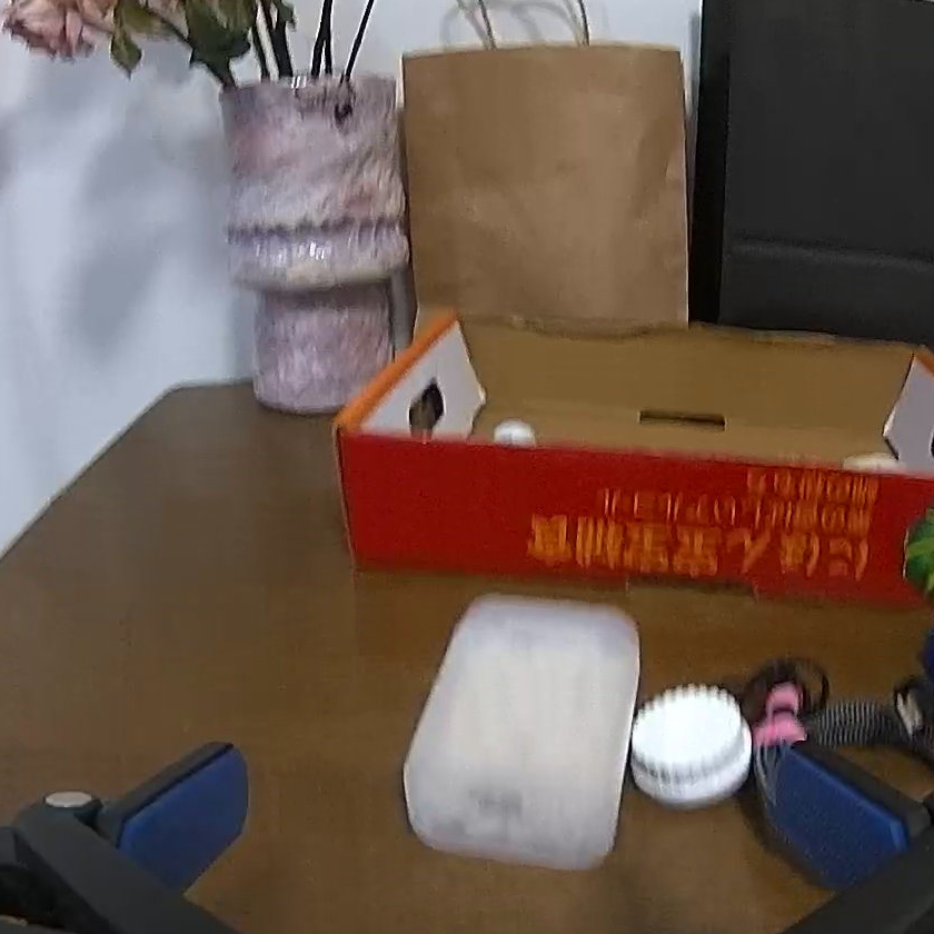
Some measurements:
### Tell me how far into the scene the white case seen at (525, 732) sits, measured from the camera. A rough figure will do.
Somewhere near 10 inches.

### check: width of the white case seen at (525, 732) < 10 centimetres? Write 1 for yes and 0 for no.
1

